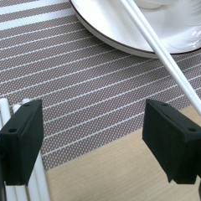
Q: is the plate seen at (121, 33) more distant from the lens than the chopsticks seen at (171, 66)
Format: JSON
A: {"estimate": true}
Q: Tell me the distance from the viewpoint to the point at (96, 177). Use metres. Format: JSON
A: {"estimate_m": 0.148}
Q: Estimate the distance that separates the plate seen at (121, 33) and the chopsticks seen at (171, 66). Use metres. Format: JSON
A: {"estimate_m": 0.074}
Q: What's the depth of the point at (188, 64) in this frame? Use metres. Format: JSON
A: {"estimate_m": 0.224}
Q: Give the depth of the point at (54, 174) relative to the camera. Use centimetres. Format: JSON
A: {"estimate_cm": 14.0}
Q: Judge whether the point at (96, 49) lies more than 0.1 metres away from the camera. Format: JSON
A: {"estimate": true}
